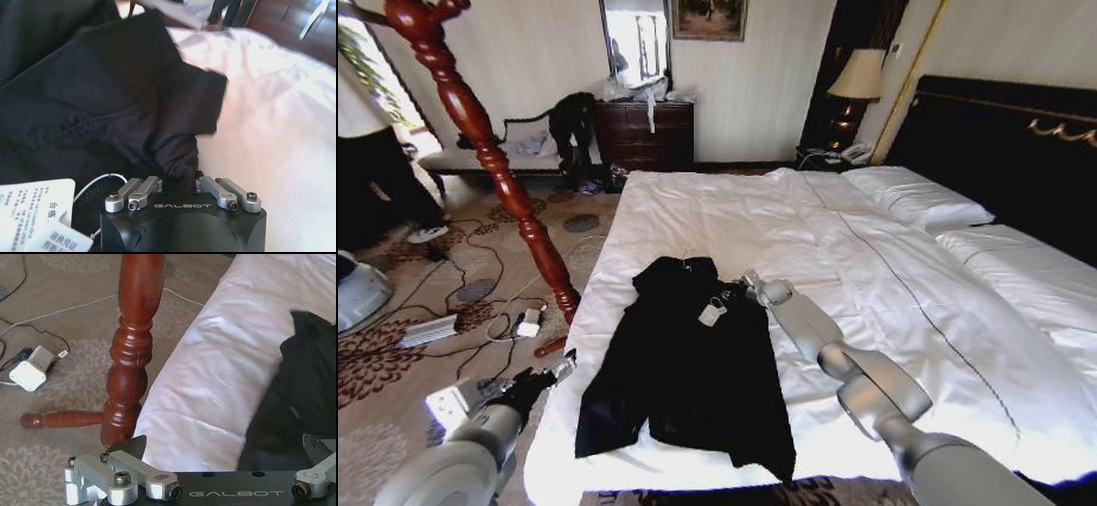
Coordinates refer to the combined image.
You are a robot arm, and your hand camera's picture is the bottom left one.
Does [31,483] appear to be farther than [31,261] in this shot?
No

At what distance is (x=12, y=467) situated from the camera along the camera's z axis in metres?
1.09

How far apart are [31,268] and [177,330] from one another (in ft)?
3.02

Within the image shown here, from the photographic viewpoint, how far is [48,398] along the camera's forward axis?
4.311ft

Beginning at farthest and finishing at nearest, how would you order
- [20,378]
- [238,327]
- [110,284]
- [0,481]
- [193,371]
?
[110,284] → [20,378] → [0,481] → [238,327] → [193,371]

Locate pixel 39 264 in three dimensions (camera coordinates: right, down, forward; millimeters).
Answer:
(-746, -682, 2071)

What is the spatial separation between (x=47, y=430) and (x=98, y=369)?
1.201 feet

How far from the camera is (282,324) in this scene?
754mm

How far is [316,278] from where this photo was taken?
1.06 m

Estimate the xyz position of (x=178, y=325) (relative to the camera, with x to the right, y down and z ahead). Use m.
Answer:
(0.060, -0.296, 1.873)

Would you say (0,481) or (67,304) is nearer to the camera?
(0,481)

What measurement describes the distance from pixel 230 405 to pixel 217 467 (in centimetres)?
12.2

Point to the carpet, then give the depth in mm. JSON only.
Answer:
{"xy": [6, 411], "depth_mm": 1241}

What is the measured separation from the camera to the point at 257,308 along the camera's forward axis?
79.4 cm

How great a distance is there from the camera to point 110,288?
6.669 ft

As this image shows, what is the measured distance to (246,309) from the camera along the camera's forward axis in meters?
0.78

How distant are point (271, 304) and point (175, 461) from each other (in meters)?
0.55

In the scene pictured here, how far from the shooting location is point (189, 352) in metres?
0.63
